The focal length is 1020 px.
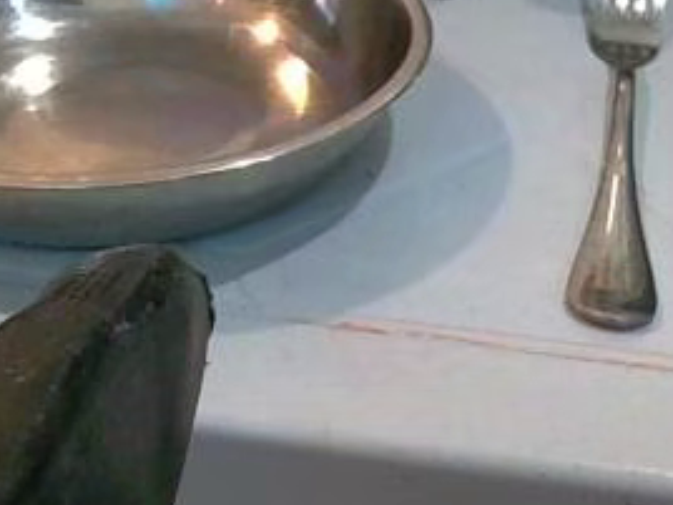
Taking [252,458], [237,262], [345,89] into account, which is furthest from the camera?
[345,89]

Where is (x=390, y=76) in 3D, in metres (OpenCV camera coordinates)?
(0.014, -0.045, 0.260)

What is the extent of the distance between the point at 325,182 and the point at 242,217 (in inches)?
1.15

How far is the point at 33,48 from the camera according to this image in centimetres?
29.7

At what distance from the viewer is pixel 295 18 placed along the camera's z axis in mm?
299

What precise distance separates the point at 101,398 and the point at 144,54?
23.8 centimetres

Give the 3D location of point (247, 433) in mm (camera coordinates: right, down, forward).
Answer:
(-15, 32, 185)

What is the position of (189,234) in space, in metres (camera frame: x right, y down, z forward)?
(-0.032, -0.004, 0.229)

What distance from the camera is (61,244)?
0.224 metres

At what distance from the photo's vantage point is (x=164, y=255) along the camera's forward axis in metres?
0.096

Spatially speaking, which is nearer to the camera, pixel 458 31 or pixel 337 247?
pixel 337 247

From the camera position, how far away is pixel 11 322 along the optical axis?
82 mm

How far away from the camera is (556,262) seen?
224 millimetres

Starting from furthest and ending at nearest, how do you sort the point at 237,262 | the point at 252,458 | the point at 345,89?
1. the point at 345,89
2. the point at 237,262
3. the point at 252,458

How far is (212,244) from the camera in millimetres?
230

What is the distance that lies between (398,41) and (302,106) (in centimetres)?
3.2

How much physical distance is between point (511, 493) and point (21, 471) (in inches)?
4.95

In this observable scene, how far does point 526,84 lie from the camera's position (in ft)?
0.963

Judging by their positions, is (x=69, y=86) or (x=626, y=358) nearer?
(x=626, y=358)

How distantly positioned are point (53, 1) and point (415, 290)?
156 mm

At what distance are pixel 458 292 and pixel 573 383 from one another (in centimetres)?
3.6

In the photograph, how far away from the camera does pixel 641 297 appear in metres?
0.212

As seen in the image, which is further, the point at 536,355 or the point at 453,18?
the point at 453,18
